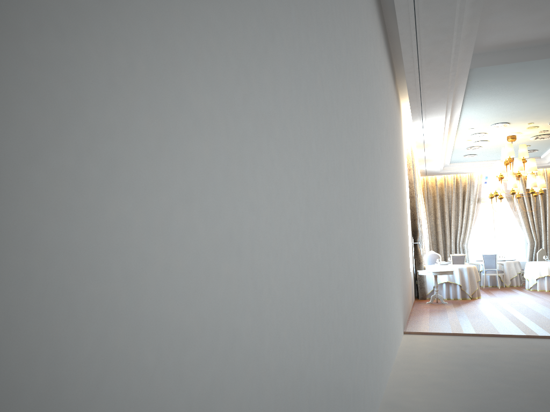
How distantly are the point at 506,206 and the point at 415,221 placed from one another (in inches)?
537

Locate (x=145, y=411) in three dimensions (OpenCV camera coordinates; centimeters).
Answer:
(-22, 35, 81)

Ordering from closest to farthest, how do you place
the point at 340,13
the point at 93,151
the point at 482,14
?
the point at 93,151 < the point at 340,13 < the point at 482,14

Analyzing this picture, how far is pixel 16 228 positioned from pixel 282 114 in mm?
1200

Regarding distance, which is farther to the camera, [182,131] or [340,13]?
[340,13]

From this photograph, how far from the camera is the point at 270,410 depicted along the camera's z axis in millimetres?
1400

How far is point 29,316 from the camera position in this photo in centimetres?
59

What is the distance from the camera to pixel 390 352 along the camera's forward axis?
5.07 metres

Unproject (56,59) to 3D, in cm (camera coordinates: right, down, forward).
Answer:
(-30, -20, 65)

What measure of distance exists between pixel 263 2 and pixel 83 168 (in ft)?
3.48

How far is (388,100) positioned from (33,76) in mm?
6605

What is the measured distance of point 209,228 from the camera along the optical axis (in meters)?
1.07

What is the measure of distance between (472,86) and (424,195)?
31.2ft

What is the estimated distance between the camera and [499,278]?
51.1 ft

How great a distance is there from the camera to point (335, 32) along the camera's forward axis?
111 inches

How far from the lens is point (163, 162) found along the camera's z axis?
90cm

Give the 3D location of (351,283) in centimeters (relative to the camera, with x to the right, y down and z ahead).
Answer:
(47, 47, 290)

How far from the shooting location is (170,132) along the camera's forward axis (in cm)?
93

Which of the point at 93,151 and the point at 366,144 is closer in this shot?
the point at 93,151

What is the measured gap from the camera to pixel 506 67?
319 inches

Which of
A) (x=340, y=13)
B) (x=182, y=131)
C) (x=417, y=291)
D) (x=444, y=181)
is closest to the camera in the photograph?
(x=182, y=131)

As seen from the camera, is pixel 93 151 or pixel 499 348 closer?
pixel 93 151

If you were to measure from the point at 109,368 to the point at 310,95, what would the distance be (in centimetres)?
161
